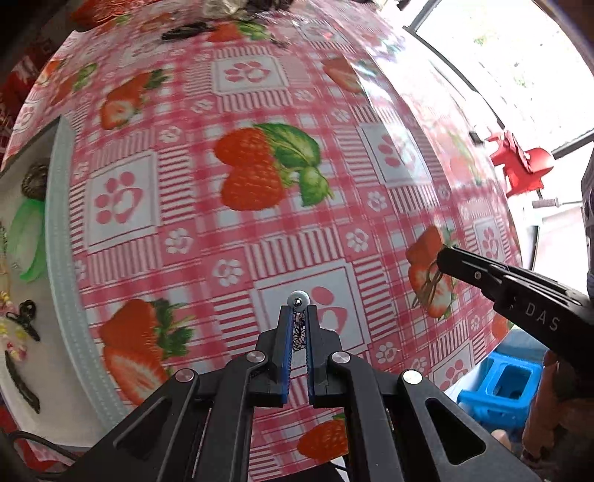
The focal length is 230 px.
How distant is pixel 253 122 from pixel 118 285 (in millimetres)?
167

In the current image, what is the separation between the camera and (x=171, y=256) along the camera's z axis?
138mm

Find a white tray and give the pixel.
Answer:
(61, 260)

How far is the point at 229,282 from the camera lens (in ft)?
0.477

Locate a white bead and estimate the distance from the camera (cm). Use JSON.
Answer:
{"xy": [297, 297], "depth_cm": 12.8}

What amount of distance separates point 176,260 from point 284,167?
4.14 inches

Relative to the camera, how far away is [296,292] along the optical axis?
129mm

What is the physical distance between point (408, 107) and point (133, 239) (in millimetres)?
323

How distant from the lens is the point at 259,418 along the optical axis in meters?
0.134

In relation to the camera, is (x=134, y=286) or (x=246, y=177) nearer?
(x=134, y=286)

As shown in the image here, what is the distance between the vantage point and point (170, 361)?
0.416 feet

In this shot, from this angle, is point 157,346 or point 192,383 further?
point 157,346

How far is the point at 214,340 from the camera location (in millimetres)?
137

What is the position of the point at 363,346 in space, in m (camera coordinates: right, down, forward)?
(0.049, 0.071, 0.160)

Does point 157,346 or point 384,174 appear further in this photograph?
point 384,174

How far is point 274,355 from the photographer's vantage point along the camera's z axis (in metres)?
0.081

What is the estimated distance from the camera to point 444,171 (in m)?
0.215

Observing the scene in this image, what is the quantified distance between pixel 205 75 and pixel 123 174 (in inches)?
5.15

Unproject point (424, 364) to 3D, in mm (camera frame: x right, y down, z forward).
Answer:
(114, 101, 169)
